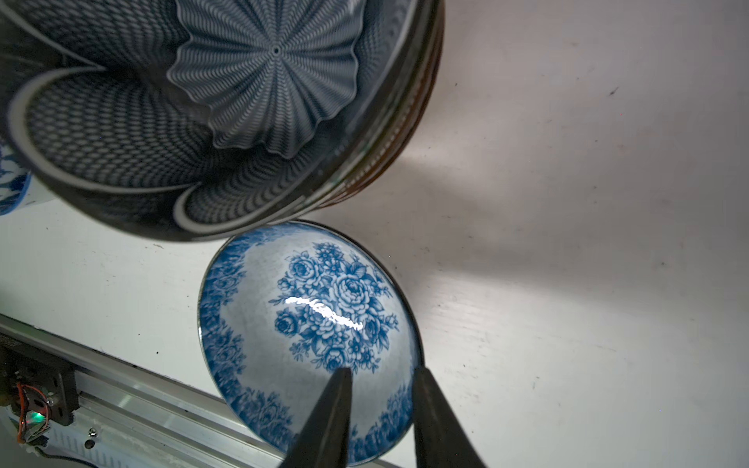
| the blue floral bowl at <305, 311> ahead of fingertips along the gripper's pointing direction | 69 millimeters |
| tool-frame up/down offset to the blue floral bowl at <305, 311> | 31 millimeters down |
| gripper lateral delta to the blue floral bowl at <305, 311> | 47 millimeters left |
